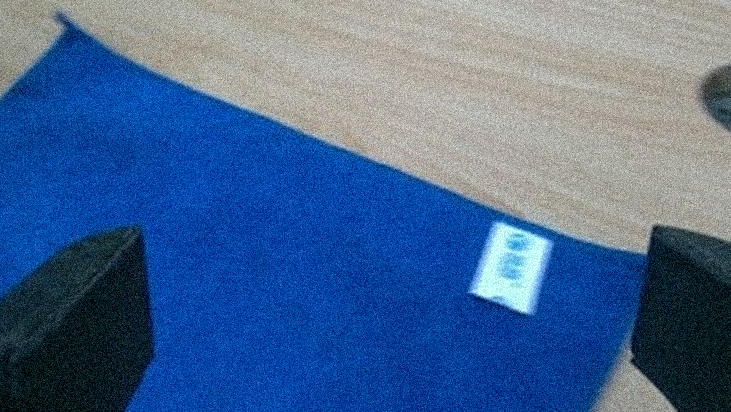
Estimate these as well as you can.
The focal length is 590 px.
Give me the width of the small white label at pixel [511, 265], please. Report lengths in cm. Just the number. 2.1
